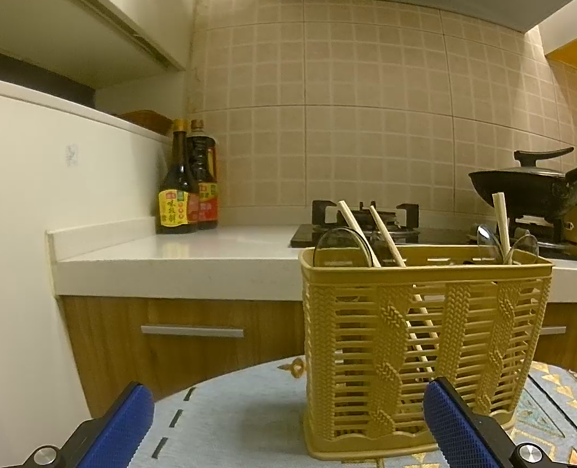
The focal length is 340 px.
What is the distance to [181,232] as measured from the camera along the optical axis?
0.76 meters

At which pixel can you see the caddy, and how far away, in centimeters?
(424, 349), 19.4 centimeters

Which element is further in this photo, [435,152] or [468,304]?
[435,152]

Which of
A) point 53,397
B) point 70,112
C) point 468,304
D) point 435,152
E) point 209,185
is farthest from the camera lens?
point 435,152

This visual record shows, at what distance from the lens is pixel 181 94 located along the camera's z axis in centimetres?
95.2

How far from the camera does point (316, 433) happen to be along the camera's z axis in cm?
20.9

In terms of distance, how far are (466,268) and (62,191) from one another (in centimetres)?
53.9

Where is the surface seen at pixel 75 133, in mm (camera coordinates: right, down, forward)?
(-352, -183, 471)

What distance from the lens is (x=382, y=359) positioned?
196 mm

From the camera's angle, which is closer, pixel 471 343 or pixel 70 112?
pixel 471 343

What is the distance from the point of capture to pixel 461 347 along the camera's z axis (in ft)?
0.63

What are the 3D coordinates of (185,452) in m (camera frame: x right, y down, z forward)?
(-0.082, 0.166, 0.214)

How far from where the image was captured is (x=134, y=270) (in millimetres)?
405

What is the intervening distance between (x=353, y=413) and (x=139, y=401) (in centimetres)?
16.4

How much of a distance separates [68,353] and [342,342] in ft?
1.52

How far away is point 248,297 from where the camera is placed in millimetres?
395

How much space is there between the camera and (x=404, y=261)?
25.8cm

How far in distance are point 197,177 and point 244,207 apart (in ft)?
0.67
